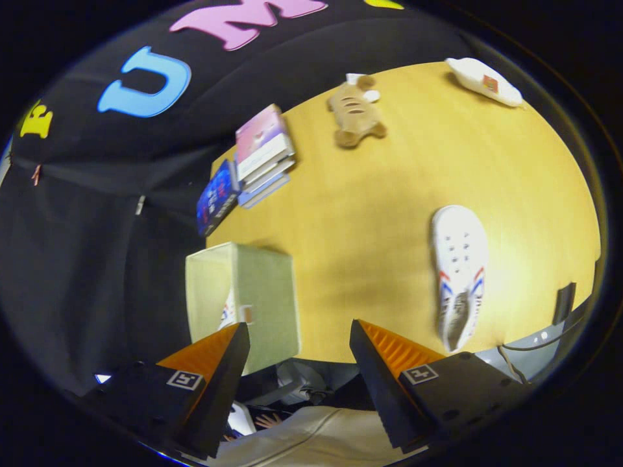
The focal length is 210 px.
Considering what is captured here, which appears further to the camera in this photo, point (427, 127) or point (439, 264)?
point (427, 127)

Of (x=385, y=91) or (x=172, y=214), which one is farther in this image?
(x=172, y=214)

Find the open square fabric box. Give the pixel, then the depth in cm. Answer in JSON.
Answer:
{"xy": [261, 295], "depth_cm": 35.7}

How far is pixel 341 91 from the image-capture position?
0.426m

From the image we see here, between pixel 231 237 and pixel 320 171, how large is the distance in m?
0.360

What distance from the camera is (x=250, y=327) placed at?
0.307 meters

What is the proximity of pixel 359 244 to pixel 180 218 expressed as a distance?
1.007m

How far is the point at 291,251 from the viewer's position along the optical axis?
493 mm

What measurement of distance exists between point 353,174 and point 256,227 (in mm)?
307

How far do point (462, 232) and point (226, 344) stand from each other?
32.9 centimetres

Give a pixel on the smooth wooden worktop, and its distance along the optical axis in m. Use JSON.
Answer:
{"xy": [371, 220], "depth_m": 0.395}

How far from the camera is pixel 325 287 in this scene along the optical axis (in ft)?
1.402

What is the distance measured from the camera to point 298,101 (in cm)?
62.7

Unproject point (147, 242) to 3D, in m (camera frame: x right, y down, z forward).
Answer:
(-0.832, 0.045, 0.851)

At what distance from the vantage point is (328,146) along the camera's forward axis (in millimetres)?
489

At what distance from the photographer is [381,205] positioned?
38.7 cm

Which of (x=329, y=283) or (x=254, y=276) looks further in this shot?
(x=329, y=283)

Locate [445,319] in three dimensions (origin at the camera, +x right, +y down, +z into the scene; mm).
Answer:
(202, 143, 246)

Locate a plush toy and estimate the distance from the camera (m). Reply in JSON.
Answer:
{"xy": [355, 113], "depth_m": 0.388}

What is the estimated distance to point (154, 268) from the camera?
0.842 metres
